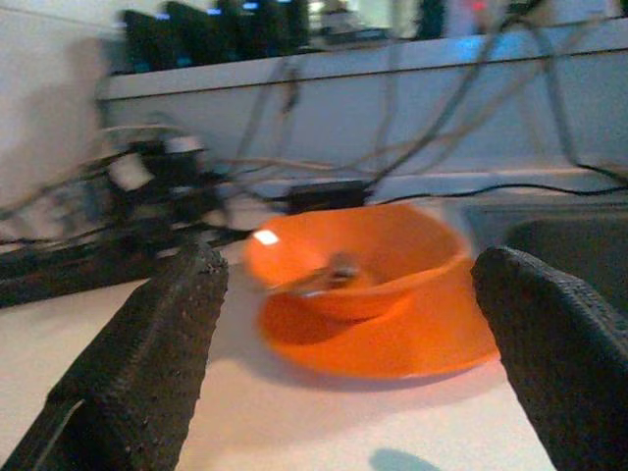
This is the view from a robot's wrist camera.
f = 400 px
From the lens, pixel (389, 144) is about 621 millimetres away.
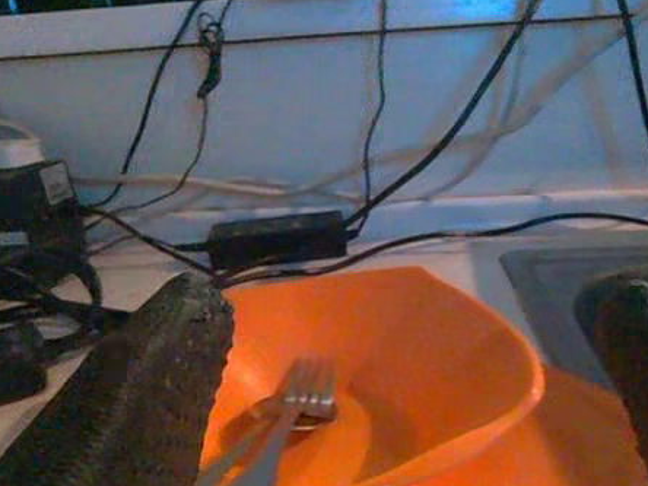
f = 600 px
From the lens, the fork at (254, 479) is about 189 millimetres away.
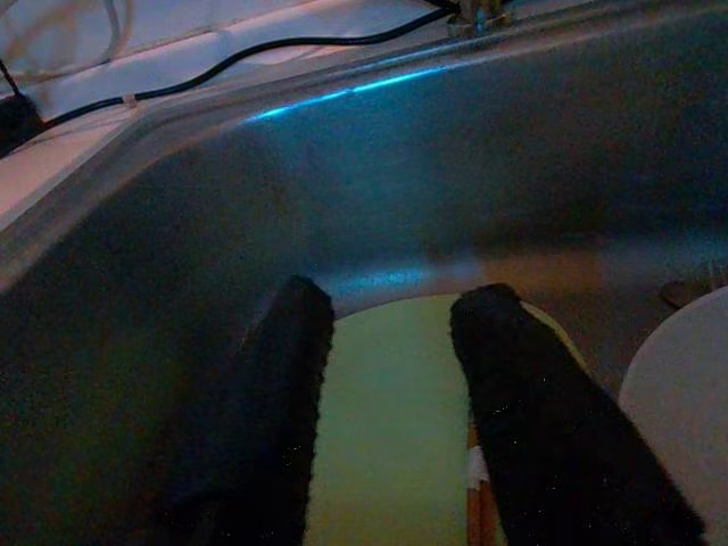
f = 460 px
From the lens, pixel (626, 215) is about 301 millimetres away.
